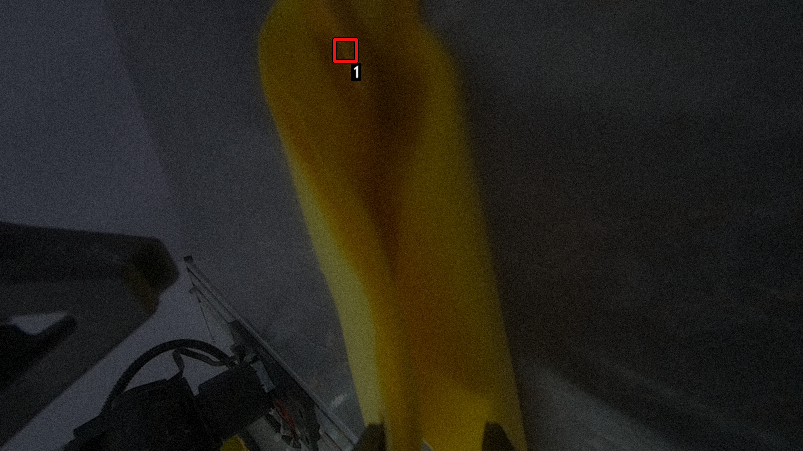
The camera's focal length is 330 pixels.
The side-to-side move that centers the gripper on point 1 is 2.5 cm to the left.
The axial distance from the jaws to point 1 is 5.4 cm.
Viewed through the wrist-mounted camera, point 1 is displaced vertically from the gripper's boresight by 9.5 cm up.
